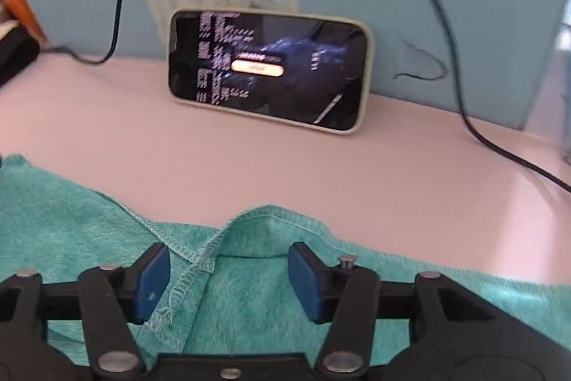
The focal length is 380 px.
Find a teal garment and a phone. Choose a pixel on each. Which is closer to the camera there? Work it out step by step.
Teal garment: pixel (227, 299), depth ≈ 17.8 cm
Phone: pixel (290, 68), depth ≈ 24.2 cm
Comparison: 17.8 < 24.2
Closer: teal garment
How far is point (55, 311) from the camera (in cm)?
8.0
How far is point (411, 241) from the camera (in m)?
0.18
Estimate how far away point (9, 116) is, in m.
0.34
